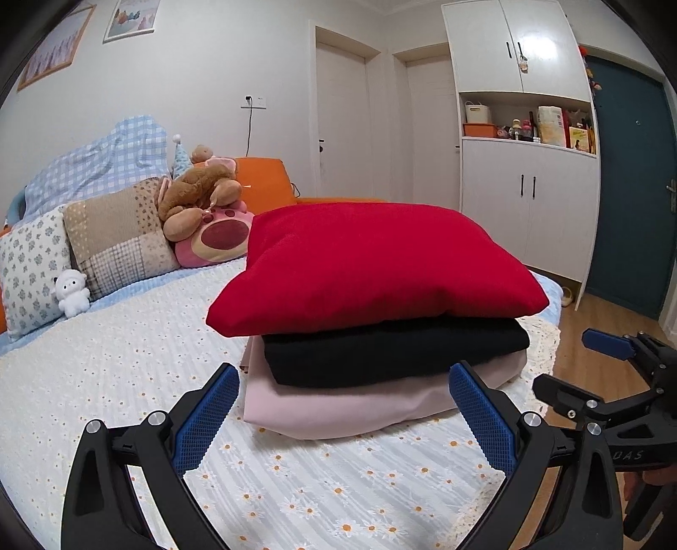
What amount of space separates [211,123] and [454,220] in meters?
1.426

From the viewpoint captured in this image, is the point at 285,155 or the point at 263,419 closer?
the point at 263,419

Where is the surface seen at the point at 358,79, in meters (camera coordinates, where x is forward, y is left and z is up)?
(1.797, -0.145, 1.946)

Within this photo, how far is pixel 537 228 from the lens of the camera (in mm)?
1271

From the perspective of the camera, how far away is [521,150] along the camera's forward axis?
44.98 inches

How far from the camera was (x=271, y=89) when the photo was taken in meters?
1.235

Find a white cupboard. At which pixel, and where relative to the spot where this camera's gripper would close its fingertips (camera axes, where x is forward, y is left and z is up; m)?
(529, 203), offset (1.121, -1.170, 0.585)

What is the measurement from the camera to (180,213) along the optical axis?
2.436 ft

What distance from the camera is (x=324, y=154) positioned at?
1.811 metres

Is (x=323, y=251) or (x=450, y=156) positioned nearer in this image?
(x=323, y=251)

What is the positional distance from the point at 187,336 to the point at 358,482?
35.4 centimetres

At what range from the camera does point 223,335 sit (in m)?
0.193

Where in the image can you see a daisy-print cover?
[127,360]

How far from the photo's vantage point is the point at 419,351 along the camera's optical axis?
0.202m

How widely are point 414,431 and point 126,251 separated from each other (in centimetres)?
91.3

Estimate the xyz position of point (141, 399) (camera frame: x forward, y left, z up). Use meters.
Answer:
(0.240, 0.258, -0.138)

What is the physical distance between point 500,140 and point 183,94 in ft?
6.174

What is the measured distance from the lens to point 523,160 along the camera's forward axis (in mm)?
1161

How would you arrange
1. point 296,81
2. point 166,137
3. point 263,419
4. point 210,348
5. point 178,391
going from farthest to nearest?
1. point 296,81
2. point 166,137
3. point 210,348
4. point 178,391
5. point 263,419
